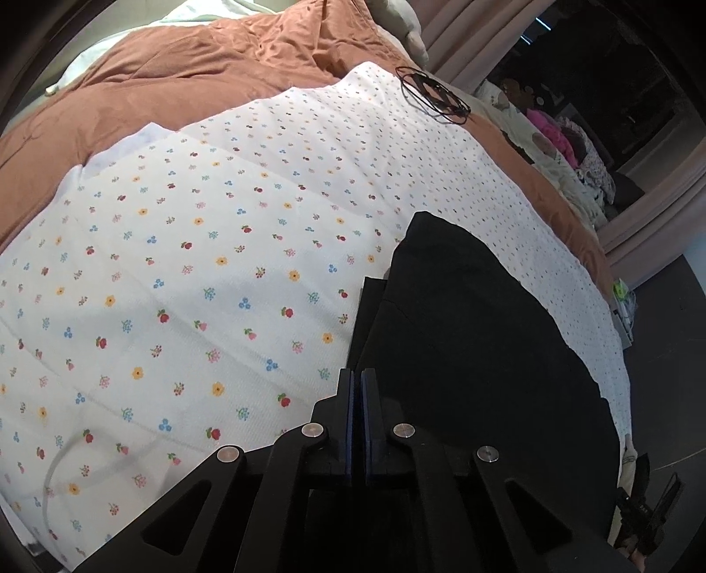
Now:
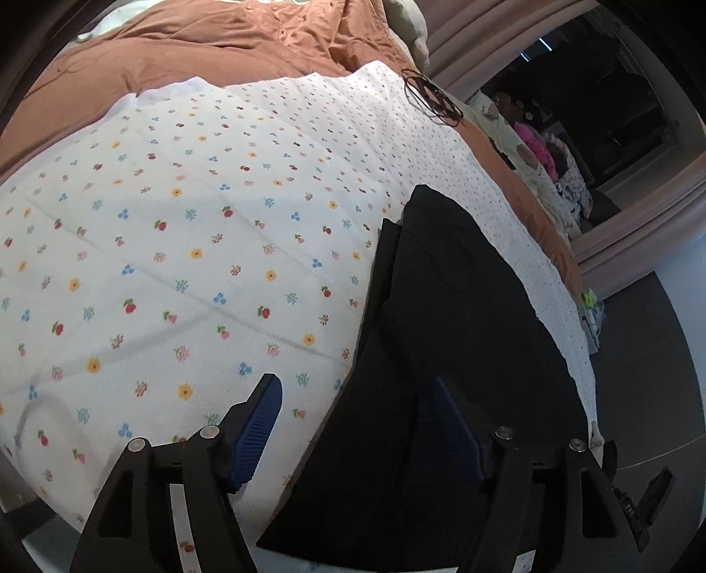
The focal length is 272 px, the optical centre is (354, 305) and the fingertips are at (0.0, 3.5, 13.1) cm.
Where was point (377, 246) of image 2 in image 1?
[355, 318]
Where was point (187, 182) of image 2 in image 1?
[121, 283]
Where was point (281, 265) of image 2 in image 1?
[228, 374]
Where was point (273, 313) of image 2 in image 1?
[224, 433]
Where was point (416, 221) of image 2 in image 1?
[404, 275]
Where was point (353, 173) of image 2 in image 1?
[331, 213]
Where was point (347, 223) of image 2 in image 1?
[313, 296]
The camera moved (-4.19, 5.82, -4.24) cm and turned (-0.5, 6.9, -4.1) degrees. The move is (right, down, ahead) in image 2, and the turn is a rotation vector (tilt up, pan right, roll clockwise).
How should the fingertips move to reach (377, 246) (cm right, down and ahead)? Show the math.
In image 1: (355, 318)
Lens distortion: small
Corrected for the turn = (355, 318) rotated by (0.5, -6.9, 4.1) degrees = (321, 315)
Parallax in y = 315 − 246 = 69 px
Pixels from centre = 315 − 305 = 10 px
Depth = (focal length × move down − pixels from centre × move ahead) / parallax = (272 × 5.82 − 10 × (-4.24)) / 69 = (1583.04 − (-42.4)) / 69 = 1625.44 / 69 = 23.6 cm
Right of the camera = (x − centre x) × depth / focal length = (377 − 354) × 23.6 / 272 = 2.0 cm
Down from the camera = (y − centre y) × depth / focal length = (246 − 305) × 23.6 / 272 = -5.1 cm
Offset = (right, down, depth) − fingertips = (2.0, -5.1, 23.6) − (0.0, 3.5, 13.1) = (2.0, -8.6, 10.5) cm
Is that point where the fingertips would close? no
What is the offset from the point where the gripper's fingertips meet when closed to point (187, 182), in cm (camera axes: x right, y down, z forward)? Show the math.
In image 1: (121, 283)
Lens distortion: too large to triangulate
Depth by eye ≈ 14.8 cm
Right of the camera ≈ -11.5 cm
Down from the camera ≈ -8.5 cm
Offset = (right, down, depth) − fingertips = (-11.5, -8.5, 14.8) − (0.0, 3.5, 13.1) = (-11.5, -12.0, 1.7) cm
Is that point where the fingertips would close? no
